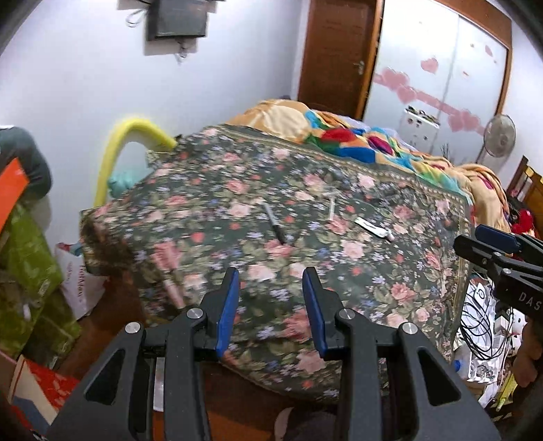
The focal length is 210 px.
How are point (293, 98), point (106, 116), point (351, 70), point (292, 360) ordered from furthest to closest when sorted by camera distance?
point (293, 98) → point (351, 70) → point (106, 116) → point (292, 360)

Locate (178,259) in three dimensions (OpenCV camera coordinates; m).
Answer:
(-0.163, 0.068, 0.344)

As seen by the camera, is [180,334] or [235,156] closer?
[180,334]

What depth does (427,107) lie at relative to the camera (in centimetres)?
142.9

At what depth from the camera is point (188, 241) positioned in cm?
37.8

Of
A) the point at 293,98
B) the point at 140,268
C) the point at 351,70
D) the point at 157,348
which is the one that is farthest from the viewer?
the point at 293,98

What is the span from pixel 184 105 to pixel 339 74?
2044 millimetres

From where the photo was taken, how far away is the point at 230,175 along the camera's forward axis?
559mm

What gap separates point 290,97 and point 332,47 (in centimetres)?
92.5

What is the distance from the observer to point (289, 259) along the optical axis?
38.8 centimetres

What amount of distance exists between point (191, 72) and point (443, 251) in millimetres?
1546

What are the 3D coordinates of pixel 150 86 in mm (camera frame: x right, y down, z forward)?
(-656, -729, 848)

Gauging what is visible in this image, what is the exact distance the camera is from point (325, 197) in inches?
21.11

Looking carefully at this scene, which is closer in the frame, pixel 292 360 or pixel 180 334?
pixel 180 334

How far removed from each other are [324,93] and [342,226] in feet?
8.533

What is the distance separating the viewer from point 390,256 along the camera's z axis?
0.408 metres

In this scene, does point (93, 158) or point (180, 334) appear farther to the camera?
point (93, 158)

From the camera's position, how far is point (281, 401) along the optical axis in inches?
20.21

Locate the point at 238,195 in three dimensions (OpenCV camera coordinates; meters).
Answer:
(-0.079, -0.061, 0.503)

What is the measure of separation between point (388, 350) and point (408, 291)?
14.60 inches

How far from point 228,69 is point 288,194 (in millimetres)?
1404

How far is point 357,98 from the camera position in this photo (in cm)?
221.5

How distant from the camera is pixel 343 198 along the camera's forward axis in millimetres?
543
